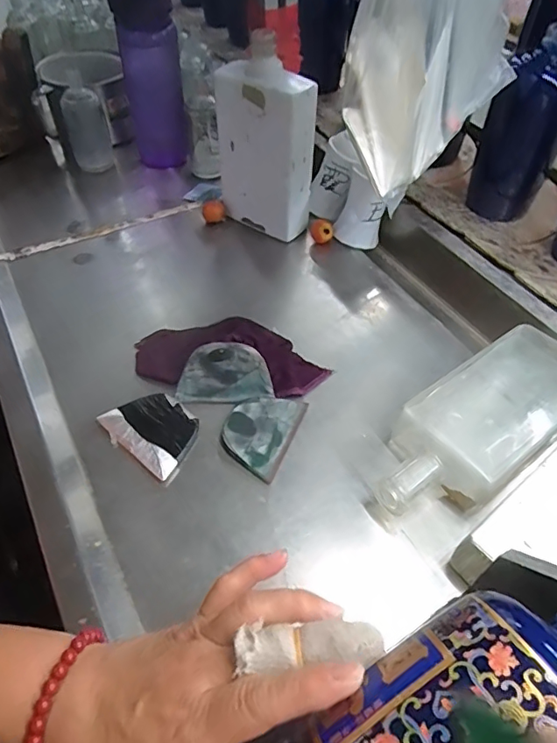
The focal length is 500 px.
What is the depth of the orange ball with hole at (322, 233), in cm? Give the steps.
Edge pixels: (321, 219), (321, 245)
Actual size: about 3.2 cm
Apparent size = 245 - 219 = 26 px
Distance from the camera = focal length * actual size / apparent size = 500 * 3.2 / 26 = 61.5 cm
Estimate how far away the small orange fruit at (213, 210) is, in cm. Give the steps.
Edge pixels: (213, 199), (213, 224)
Actual size: about 3.2 cm
Apparent size = 224 - 199 = 25 px
Distance from the camera = focal length * actual size / apparent size = 500 * 3.2 / 25 = 64.0 cm
